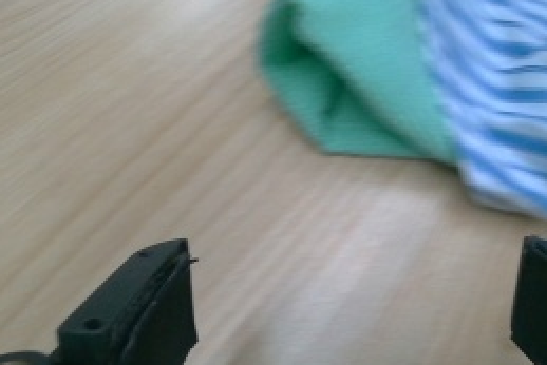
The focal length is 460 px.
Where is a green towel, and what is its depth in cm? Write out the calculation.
Location: (343, 62)
Edges: (267, 75), (429, 75)
Apparent size = 429 − 267 = 162 px
Real size ≈ 5.5 cm
Depth = focal length × real size ÷ apparent size = 460 × 5.5 ÷ 162 = 15.6 cm
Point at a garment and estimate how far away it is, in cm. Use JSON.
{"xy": [503, 81], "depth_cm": 15.2}
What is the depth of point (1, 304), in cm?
14.2
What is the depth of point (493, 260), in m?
0.139
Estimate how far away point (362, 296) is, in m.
0.137
